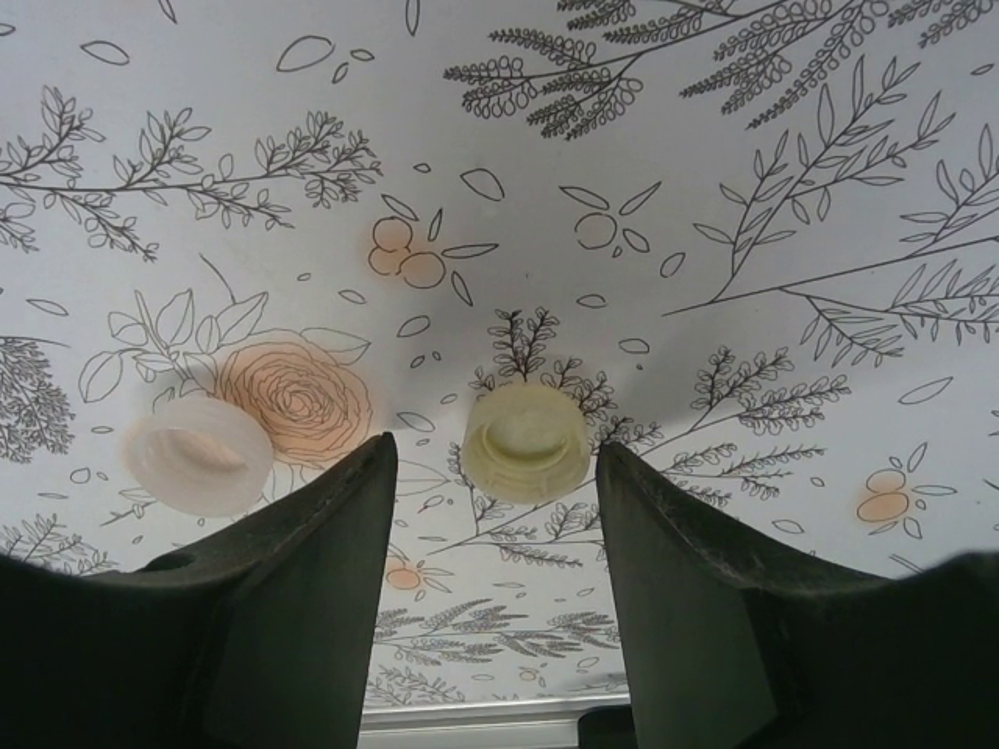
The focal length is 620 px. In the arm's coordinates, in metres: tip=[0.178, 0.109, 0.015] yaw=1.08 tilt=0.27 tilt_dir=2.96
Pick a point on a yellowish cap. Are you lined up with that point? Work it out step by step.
Yellowish cap: pixel (528, 442)
Where the gripper would land: (495, 451)
Error right in the image: about 0.008 m
Error up in the image: about 0.003 m
Image right, in the arm's axes = (cos(yaw), sin(yaw)) = (cos(1.08), sin(1.08)) = (0.471, 0.882)
Image up, in the arm's axes = (-sin(yaw), cos(yaw)) = (-0.882, 0.471)
Move = error right * image right + error up * image up = 0.008 * (0.471, 0.882) + 0.003 * (-0.882, 0.471) = (0.001, 0.008) m
New position = tip + move = (0.178, 0.109) + (0.001, 0.008) = (0.179, 0.117) m
Length of the move = sqrt(0.001^2 + 0.008^2) = 0.008 m
Lined up (within 0.02 m)? 0.008 < 0.02, so yes
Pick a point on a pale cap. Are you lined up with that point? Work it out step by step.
Pale cap: pixel (200, 453)
Where the gripper would land: (495, 451)
Error right in the image: about -0.074 m
Error up in the image: about -0.003 m
Image right, in the arm's axes = (cos(yaw), sin(yaw)) = (cos(1.08), sin(1.08)) = (0.471, 0.882)
Image up, in the arm's axes = (-sin(yaw), cos(yaw)) = (-0.882, 0.471)
Move = error right * image right + error up * image up = -0.074 * (0.471, 0.882) + (-0.003) * (-0.882, 0.471) = (-0.032, -0.067) m
New position = tip + move = (0.178, 0.109) + (-0.032, -0.067) = (0.146, 0.042) m
Length of the move = sqrt((-0.032)^2 + (-0.067)^2) = 0.074 m
Lined up (within 0.02 m)? 0.074 >= 0.02, so no
